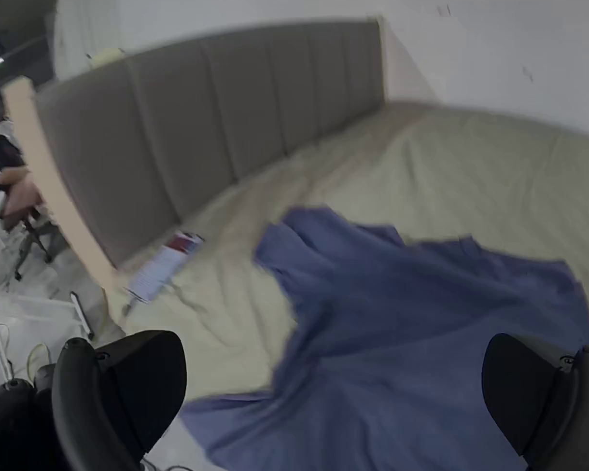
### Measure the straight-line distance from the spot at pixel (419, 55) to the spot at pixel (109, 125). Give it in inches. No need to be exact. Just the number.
42

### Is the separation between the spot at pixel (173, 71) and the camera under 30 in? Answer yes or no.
Yes

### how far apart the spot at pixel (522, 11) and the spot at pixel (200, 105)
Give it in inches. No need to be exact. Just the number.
42

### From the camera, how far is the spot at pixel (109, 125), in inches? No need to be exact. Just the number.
14

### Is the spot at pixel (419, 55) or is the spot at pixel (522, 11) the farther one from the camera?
spot at pixel (419, 55)

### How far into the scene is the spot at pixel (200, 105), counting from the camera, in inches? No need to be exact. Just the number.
18

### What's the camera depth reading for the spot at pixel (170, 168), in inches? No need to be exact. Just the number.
19

